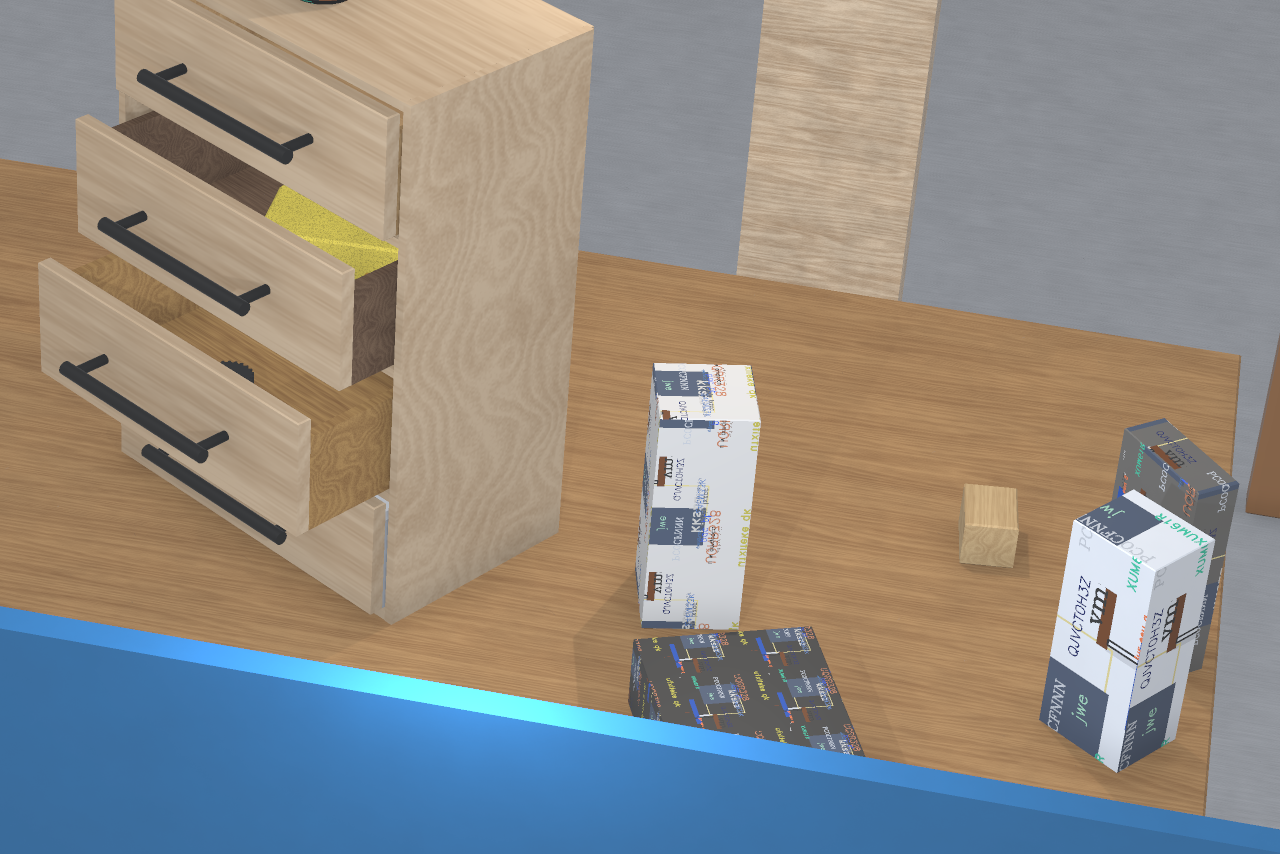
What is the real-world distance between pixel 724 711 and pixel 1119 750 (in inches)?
11.57

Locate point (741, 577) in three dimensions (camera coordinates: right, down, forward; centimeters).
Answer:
(7.6, 11.3, 256.5)

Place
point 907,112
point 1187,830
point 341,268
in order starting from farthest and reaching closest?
point 907,112 > point 341,268 > point 1187,830

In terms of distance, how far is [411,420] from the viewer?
2.477 metres

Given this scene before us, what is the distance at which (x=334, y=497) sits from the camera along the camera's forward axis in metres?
2.469

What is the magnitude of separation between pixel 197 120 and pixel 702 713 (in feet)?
1.847

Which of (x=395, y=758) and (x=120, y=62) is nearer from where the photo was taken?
(x=395, y=758)

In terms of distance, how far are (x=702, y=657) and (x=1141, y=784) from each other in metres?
0.331

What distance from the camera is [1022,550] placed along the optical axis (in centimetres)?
270.6

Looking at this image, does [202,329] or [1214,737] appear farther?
[1214,737]

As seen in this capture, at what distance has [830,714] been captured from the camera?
2.420m

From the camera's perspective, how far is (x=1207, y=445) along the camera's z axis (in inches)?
112.25

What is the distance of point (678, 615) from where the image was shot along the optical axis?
2.581 metres

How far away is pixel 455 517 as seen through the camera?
101.17 inches

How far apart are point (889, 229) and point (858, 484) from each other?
1.702 m

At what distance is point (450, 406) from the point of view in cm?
250.5

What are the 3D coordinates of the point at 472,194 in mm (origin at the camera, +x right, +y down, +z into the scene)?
(-118, -164, 2416)
